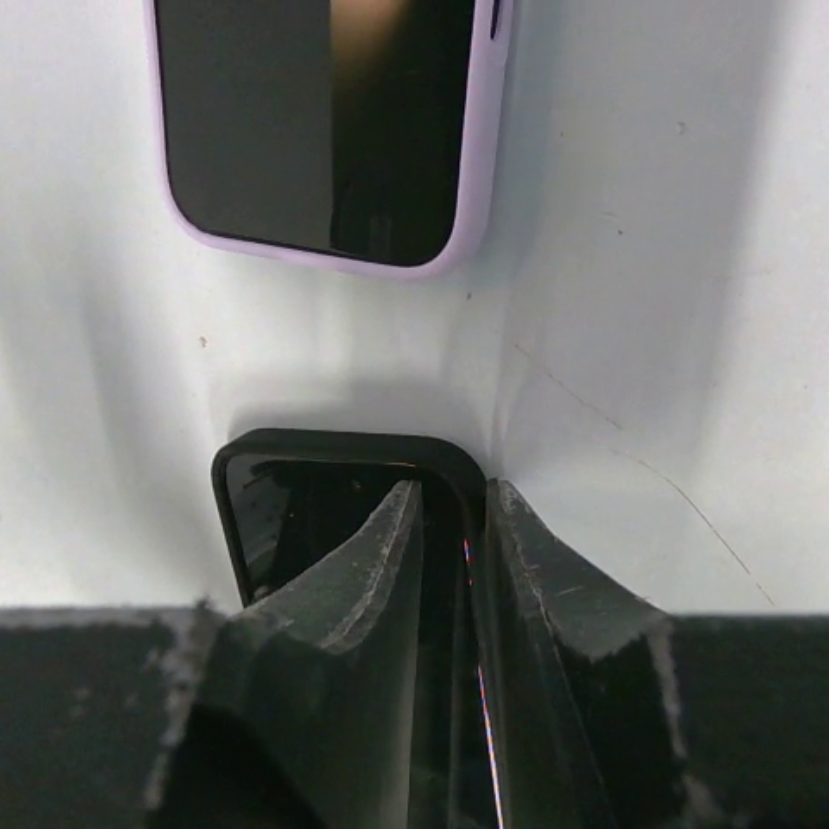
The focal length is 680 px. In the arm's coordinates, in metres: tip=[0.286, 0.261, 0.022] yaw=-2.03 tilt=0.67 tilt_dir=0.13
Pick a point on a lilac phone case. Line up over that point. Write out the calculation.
Lilac phone case: at (489, 50)
Going straight down, the gripper lands at: (451, 480)
Offset right in the picture ≈ 0.008 m
Offset up in the picture ≈ 0.084 m
Picture right, in the arm's axes = (cos(yaw), sin(yaw)) = (cos(-2.03), sin(-2.03)) = (-0.443, -0.896)
Picture up, in the arm's axes = (-sin(yaw), cos(yaw)) = (0.896, -0.443)
Move = offset right × picture right + offset up × picture up = 0.008 × (-0.443, -0.896) + 0.084 × (0.896, -0.443) = (0.072, -0.044) m
Goal = tip + move = (0.286, 0.261) + (0.072, -0.044) = (0.358, 0.217) m
Distance to move = √(0.072² + (-0.044)²) = 0.084 m
Lined up before the move (within 0.02 m)? 0.084 ≥ 0.02, so no
